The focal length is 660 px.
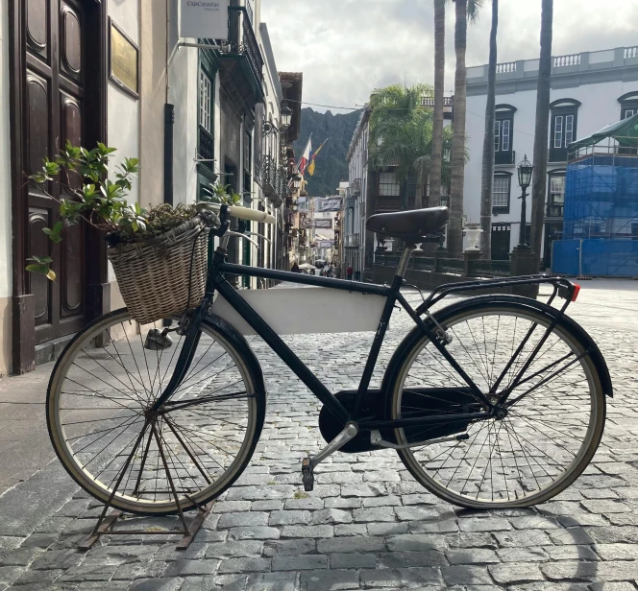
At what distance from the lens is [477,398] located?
9.31 ft

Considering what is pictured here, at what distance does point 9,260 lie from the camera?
18.1 ft

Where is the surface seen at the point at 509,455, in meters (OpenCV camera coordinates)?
(0.98, 0.82, 3.39)

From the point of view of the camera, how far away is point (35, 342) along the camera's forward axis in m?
5.91

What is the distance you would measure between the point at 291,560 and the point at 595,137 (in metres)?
36.9

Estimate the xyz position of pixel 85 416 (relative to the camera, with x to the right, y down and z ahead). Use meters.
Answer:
(-1.26, 0.66, 3.57)

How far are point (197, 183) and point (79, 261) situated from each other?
613 centimetres

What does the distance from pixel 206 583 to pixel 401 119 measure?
149 ft

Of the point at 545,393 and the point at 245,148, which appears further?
the point at 245,148

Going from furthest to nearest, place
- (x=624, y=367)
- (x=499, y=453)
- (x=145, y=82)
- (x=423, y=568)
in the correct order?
(x=145, y=82) → (x=624, y=367) → (x=499, y=453) → (x=423, y=568)

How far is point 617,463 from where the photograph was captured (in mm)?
3461

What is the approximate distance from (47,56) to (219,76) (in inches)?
396

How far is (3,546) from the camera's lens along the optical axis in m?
2.54

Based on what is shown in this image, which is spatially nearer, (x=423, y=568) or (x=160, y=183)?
(x=423, y=568)

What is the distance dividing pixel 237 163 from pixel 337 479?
1767cm

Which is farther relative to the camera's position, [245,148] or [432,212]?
[245,148]

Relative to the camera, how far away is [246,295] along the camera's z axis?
2.73 meters

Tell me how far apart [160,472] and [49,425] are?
776 mm

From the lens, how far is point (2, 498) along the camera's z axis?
9.85 ft

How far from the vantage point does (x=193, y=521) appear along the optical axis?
2734mm

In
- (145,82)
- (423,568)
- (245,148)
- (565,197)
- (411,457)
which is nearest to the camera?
(423,568)

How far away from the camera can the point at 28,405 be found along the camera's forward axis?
4.64 m

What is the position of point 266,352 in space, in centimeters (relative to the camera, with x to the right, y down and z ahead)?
(-60, 65, 753)
